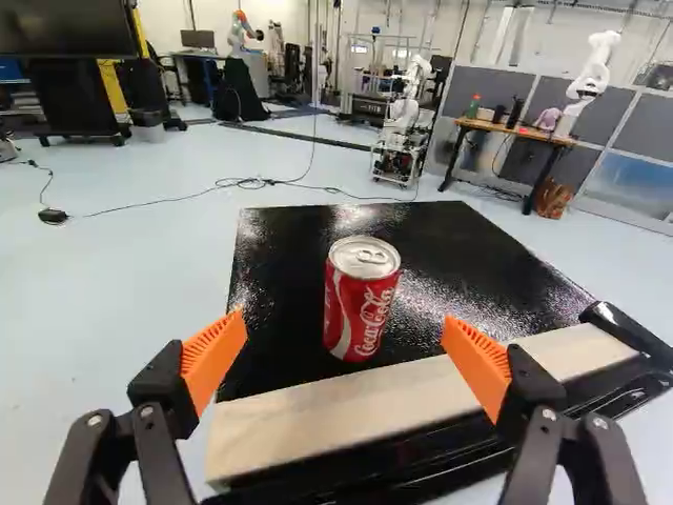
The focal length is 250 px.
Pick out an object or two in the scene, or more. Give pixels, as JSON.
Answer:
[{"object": "silver-topped red drink can", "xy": [362, 303]}]

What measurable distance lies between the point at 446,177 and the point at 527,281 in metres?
2.95

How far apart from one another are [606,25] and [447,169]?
648.2cm

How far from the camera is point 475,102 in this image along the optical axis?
2.61 metres

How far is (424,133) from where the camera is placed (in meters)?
2.82

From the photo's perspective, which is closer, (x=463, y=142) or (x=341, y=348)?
(x=341, y=348)

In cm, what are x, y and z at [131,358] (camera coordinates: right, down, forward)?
(-86.8, 38.2, 99.9)

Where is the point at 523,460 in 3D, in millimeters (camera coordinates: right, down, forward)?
(61, 68, 86)

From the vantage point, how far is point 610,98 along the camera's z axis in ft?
7.55

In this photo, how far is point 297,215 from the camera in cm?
46.7

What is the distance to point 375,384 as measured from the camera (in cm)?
22.6

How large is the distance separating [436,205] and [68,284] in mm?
1809

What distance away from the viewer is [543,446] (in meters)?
0.09

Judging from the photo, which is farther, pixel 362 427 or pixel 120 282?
pixel 120 282

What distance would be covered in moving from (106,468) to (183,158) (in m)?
3.63

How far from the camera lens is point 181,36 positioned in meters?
5.08

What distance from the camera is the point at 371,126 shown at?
17.931 feet

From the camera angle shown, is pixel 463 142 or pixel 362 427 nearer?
pixel 362 427
